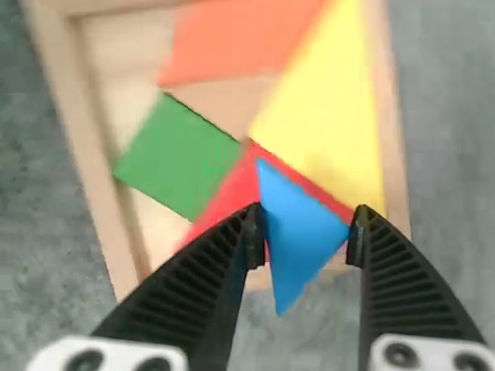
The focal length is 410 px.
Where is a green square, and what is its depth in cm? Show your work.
Position in the image: (176, 158)
Edges: (138, 132), (219, 186)
Size in pixels = sqrt((219 - 138)^2 + (186 - 132)^2) = 97 px
True size: about 3.5 cm
Distance = focal length * true size / size in pixels = 410 * 3.5 / 97 = 14.8 cm
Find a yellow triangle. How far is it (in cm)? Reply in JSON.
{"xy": [331, 117], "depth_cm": 15.7}
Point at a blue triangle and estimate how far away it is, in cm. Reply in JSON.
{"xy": [294, 239], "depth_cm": 14.1}
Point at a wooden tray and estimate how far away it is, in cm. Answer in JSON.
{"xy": [54, 72], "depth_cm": 14.2}
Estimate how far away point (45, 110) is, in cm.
14.8
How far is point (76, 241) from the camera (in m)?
0.16
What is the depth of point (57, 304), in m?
0.16
